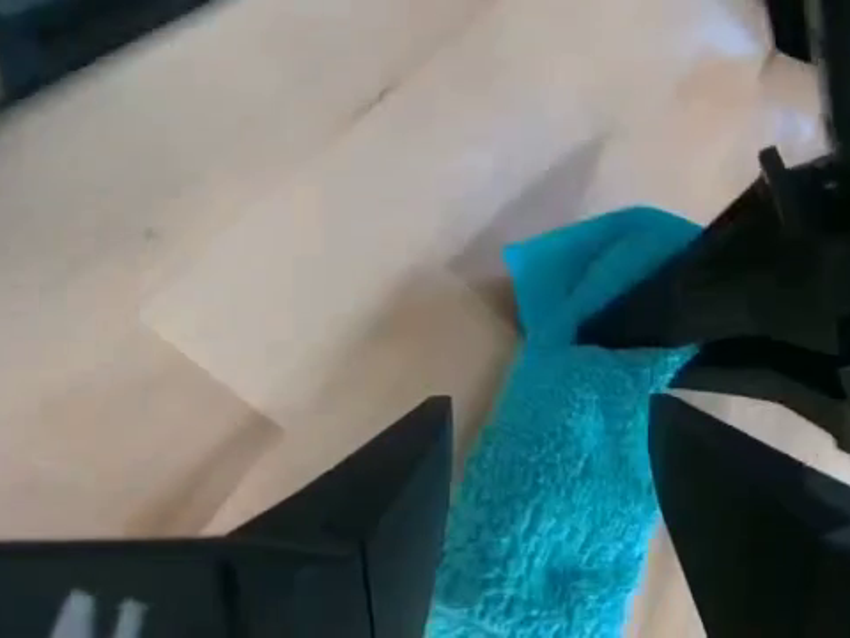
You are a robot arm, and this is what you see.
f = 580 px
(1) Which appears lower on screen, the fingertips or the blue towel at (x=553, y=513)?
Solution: the blue towel at (x=553, y=513)
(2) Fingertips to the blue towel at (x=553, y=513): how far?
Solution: 2.6 in
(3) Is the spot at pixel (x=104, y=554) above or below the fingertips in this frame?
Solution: below
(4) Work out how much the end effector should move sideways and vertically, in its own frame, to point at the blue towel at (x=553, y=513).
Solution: right: 0.2 in; down: 2.1 in
